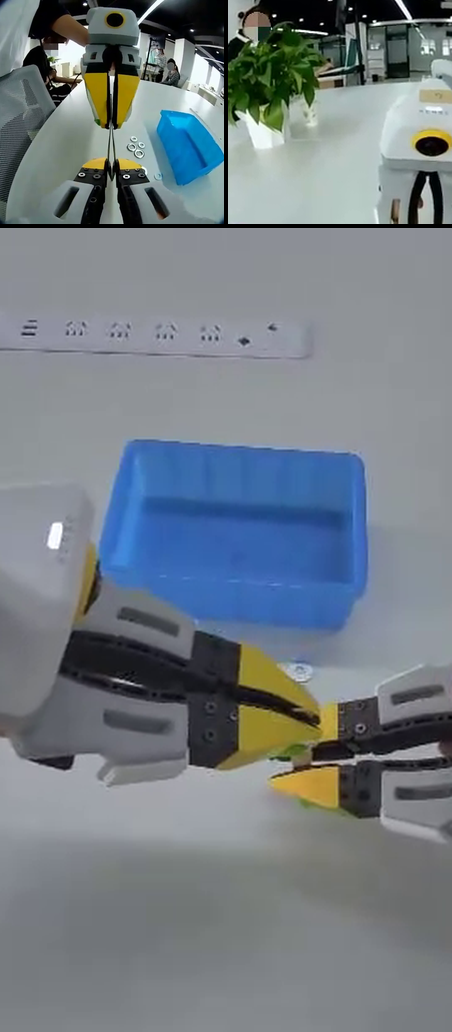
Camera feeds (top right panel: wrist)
From where the picture was taken, the leafy potted plant located at [263, 81] is about 49.5 cm away.
The straight-line distance between pixel [447, 2] and the leafy potted plant located at [263, 81] is 572.3 cm.
As the crow flies, pixel [417, 144] to pixel [351, 195] is 23.8 cm.
Ranking pixel [447, 2] and pixel [359, 73] by depth, the farther comes out as pixel [447, 2].
The camera sees pixel [408, 158] at a depth of 15.8 cm.
The direct distance between pixel [408, 158] and pixel [359, 73] works out to 193.6 cm.
